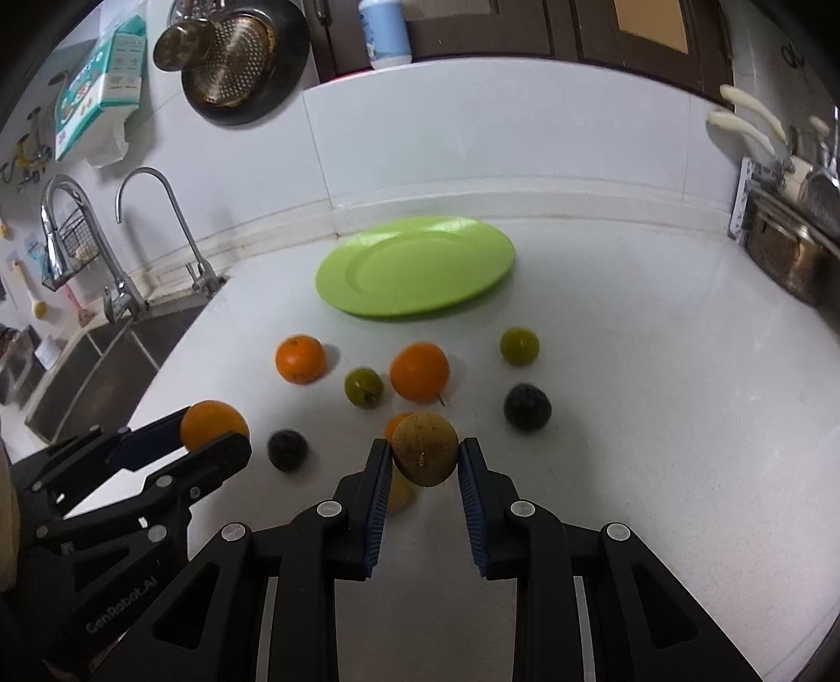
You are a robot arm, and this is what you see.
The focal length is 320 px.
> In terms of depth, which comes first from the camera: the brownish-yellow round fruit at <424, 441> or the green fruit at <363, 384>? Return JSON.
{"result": "brownish-yellow round fruit"}
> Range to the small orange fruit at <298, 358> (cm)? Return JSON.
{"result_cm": 23.5}
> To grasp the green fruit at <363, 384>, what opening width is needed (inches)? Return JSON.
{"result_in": 1.0}
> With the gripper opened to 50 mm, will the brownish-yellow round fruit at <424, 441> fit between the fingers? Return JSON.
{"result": true}
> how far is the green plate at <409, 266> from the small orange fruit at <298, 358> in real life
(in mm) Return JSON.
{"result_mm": 178}
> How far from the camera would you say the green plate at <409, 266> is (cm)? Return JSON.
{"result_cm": 35.4}
